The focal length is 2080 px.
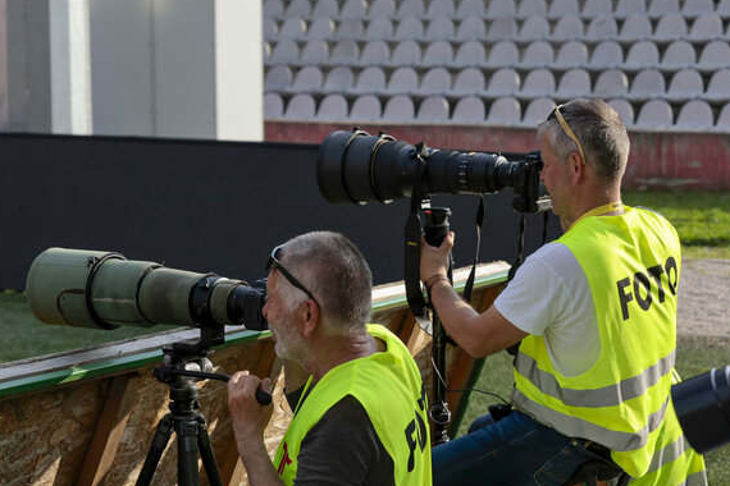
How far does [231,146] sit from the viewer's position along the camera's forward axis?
45.4 feet

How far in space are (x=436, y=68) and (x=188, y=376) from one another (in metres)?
27.2

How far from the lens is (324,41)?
33.9 meters

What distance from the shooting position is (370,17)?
112ft

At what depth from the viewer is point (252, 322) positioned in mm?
4515

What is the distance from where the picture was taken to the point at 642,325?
16.5ft

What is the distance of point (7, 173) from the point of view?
605 inches

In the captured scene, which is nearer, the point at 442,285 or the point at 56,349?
the point at 442,285

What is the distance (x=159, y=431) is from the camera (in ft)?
14.8

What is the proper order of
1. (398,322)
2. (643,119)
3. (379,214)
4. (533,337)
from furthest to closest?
(643,119) → (379,214) → (398,322) → (533,337)

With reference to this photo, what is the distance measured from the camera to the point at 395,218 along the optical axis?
12.5 metres

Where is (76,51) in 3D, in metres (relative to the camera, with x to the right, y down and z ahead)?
(-2.69, -1.78, 19.36)

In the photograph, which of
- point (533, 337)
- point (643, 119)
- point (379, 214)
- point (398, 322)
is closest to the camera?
point (533, 337)

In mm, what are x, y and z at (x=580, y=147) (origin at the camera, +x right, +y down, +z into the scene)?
(525, -232, 5061)

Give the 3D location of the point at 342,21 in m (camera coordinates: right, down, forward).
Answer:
(-0.37, -3.68, 34.43)

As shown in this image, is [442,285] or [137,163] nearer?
[442,285]

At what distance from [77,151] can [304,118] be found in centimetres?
1610

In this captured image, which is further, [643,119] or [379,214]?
[643,119]

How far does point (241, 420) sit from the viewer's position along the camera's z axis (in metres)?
4.05

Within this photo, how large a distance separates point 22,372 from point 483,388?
24.3 feet

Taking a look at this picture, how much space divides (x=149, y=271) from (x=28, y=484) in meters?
0.55

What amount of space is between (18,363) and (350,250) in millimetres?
824

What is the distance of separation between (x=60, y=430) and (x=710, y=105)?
24.3m
